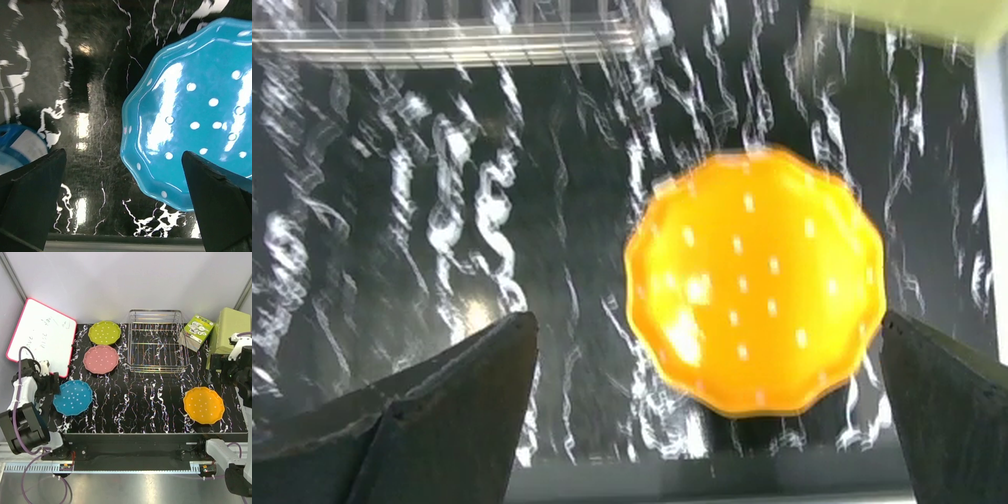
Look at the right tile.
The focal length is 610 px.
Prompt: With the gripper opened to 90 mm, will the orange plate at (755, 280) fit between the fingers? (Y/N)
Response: N

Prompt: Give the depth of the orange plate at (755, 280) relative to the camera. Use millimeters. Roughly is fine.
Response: 465 mm

